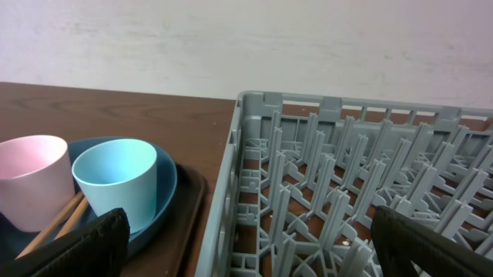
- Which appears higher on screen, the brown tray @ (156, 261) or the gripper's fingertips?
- The gripper's fingertips.
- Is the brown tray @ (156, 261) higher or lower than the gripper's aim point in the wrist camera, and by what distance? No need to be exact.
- 14 cm down.
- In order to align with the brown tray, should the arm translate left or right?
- Left.
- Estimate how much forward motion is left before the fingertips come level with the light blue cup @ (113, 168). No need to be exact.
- 17 cm.
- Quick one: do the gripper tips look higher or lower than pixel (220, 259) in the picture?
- Higher.
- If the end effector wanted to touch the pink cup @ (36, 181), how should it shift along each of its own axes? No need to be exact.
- 19 cm left, 6 cm down, 12 cm forward.
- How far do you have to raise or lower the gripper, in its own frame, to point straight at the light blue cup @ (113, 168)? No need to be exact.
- 8 cm down.
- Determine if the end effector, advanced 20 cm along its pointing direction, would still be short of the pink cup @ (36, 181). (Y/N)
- N.
